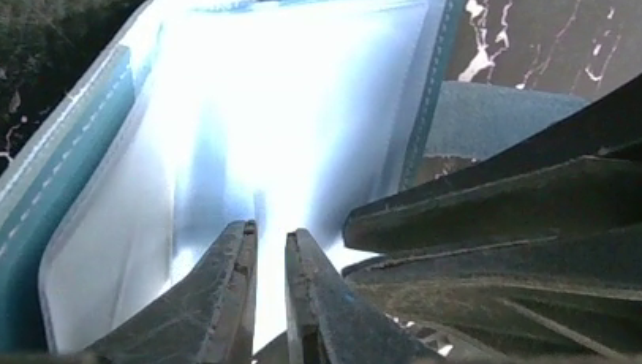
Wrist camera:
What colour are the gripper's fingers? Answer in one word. Black
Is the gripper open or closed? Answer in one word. Open
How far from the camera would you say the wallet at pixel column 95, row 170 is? 0.120 metres
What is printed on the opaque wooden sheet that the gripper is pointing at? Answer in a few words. It's shiny clear plastic, not wood.
